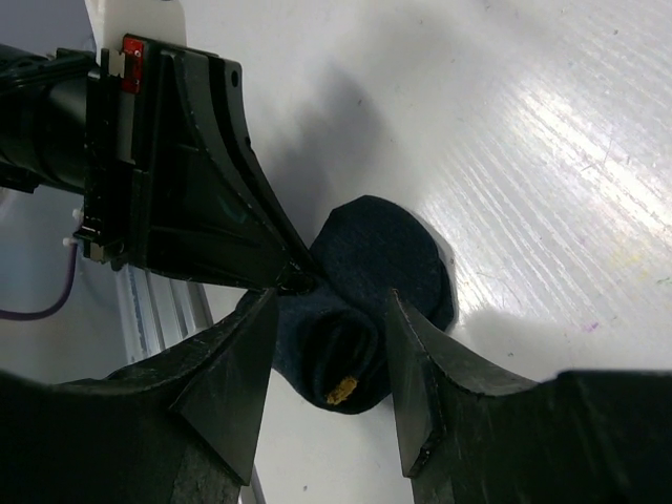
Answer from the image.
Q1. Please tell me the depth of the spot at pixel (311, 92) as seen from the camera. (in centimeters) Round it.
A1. Approx. 26 cm

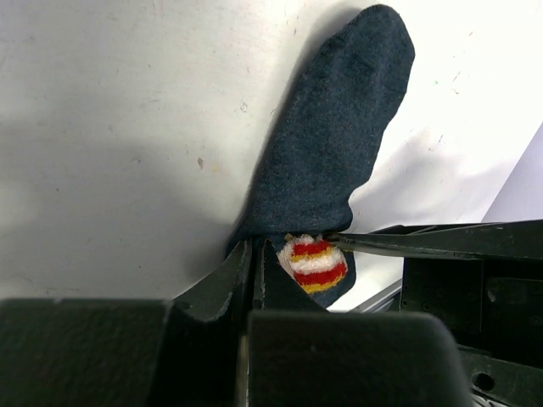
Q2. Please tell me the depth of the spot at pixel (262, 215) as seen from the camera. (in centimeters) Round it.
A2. Approx. 14 cm

